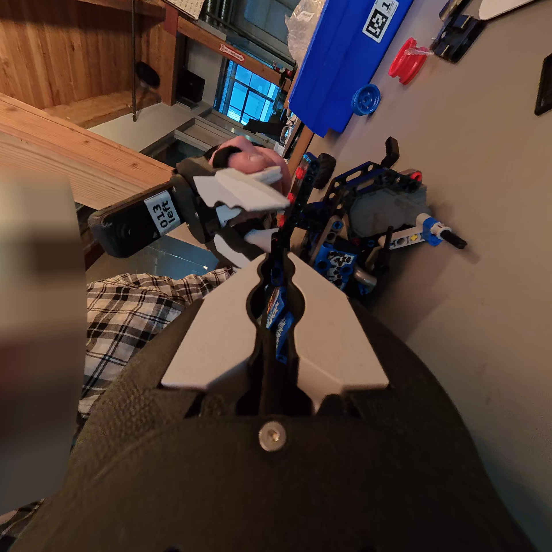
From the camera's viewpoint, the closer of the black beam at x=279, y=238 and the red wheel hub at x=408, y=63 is the black beam.
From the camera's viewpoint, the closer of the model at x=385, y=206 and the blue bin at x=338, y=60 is the model.
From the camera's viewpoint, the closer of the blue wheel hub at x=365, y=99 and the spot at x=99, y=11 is the blue wheel hub at x=365, y=99.
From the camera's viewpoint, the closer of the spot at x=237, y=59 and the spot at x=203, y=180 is the spot at x=203, y=180.
